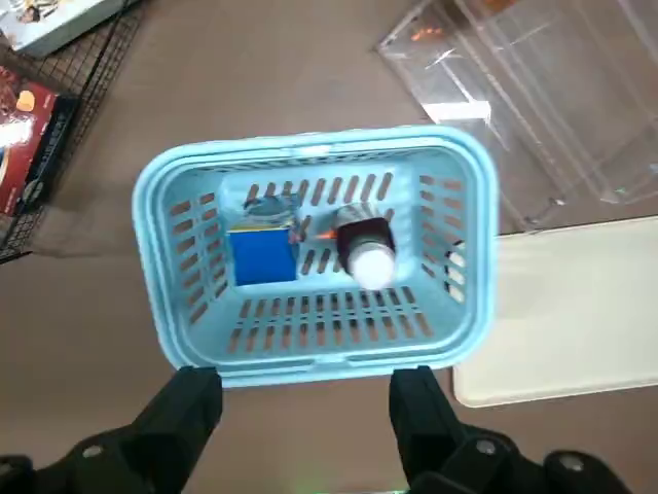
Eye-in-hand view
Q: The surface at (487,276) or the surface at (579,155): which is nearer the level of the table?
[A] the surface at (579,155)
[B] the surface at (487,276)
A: A
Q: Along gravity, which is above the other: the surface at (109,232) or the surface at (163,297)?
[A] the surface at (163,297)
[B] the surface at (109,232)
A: A
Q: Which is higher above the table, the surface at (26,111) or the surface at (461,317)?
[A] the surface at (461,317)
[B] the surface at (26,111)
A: A
